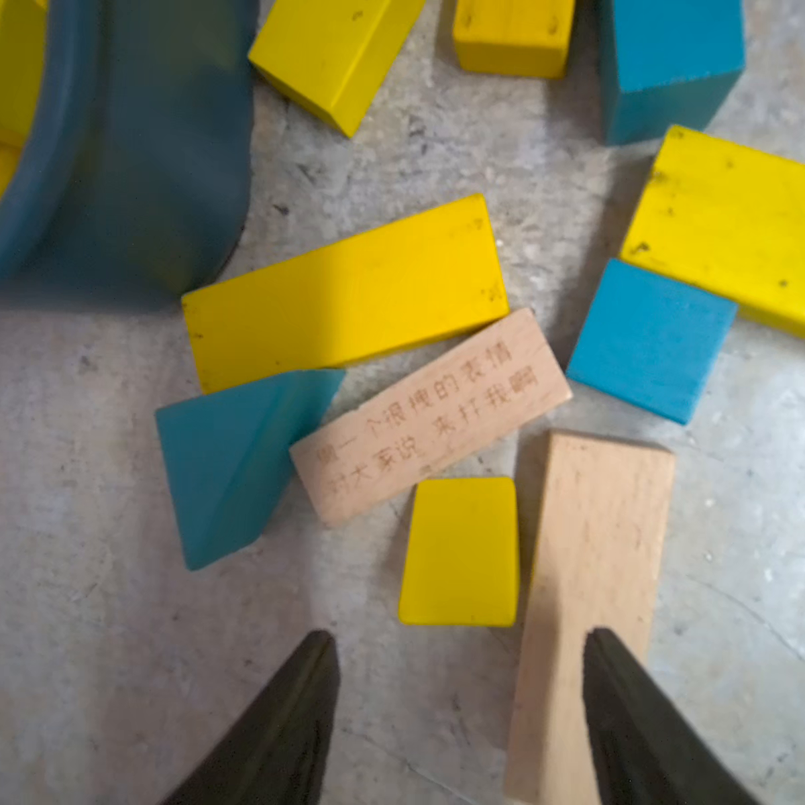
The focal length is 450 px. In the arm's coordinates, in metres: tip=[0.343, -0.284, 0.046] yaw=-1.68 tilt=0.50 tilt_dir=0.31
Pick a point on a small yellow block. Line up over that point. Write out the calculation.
Small yellow block: pixel (459, 551)
Going straight down, the gripper lands at: (470, 618)
Error right in the picture: about -0.003 m
Error up in the picture: about 0.013 m
Picture right, in the arm's axes = (cos(yaw), sin(yaw)) = (cos(-1.68), sin(-1.68)) = (-0.109, -0.994)
Picture up, in the arm's axes = (-sin(yaw), cos(yaw)) = (0.994, -0.109)
Move = error right * picture right + error up * picture up = -0.003 * (-0.109, -0.994) + 0.013 * (0.994, -0.109) = (0.013, 0.002) m
Target = tip + move = (0.343, -0.284) + (0.013, 0.002) = (0.356, -0.282) m
Length of the move = sqrt(0.013^2 + 0.002^2) = 0.013 m
Already lined up (within 0.02 m)? 0.013 < 0.02, so yes
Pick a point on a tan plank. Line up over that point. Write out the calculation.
Tan plank: pixel (594, 558)
Going straight down, the gripper lands at: (470, 618)
Error right in the picture: about 0.030 m
Error up in the picture: about 0.013 m
Picture right, in the arm's axes = (cos(yaw), sin(yaw)) = (cos(-1.68), sin(-1.68)) = (-0.109, -0.994)
Picture up, in the arm's axes = (-sin(yaw), cos(yaw)) = (0.994, -0.109)
Move = error right * picture right + error up * picture up = 0.030 * (-0.109, -0.994) + 0.013 * (0.994, -0.109) = (0.010, -0.031) m
Target = tip + move = (0.343, -0.284) + (0.010, -0.031) = (0.353, -0.315) m
Length of the move = sqrt(0.010^2 + (-0.031)^2) = 0.033 m
Already lined up (within 0.02 m)? 0.033 >= 0.02, so no
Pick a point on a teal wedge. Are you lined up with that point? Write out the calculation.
Teal wedge: pixel (231, 459)
Going straight down, the gripper lands at: (470, 618)
Error right in the picture: about -0.056 m
Error up in the picture: about 0.036 m
Picture right, in the arm's axes = (cos(yaw), sin(yaw)) = (cos(-1.68), sin(-1.68)) = (-0.109, -0.994)
Picture up, in the arm's axes = (-sin(yaw), cos(yaw)) = (0.994, -0.109)
Move = error right * picture right + error up * picture up = -0.056 * (-0.109, -0.994) + 0.036 * (0.994, -0.109) = (0.042, 0.052) m
Target = tip + move = (0.343, -0.284) + (0.042, 0.052) = (0.385, -0.232) m
Length of the move = sqrt(0.042^2 + 0.052^2) = 0.067 m
Lined up (within 0.02 m)? 0.067 >= 0.02, so no
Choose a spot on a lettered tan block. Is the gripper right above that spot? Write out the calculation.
Lettered tan block: pixel (433, 418)
Going straight down, the gripper lands at: (470, 618)
Error right in the picture: about -0.010 m
Error up in the picture: about 0.045 m
Picture right, in the arm's axes = (cos(yaw), sin(yaw)) = (cos(-1.68), sin(-1.68)) = (-0.109, -0.994)
Picture up, in the arm's axes = (-sin(yaw), cos(yaw)) = (0.994, -0.109)
Move = error right * picture right + error up * picture up = -0.010 * (-0.109, -0.994) + 0.045 * (0.994, -0.109) = (0.046, 0.005) m
Target = tip + move = (0.343, -0.284) + (0.046, 0.005) = (0.389, -0.279) m
Length of the move = sqrt(0.046^2 + 0.005^2) = 0.046 m
Lined up (within 0.02 m)? 0.046 >= 0.02, so no
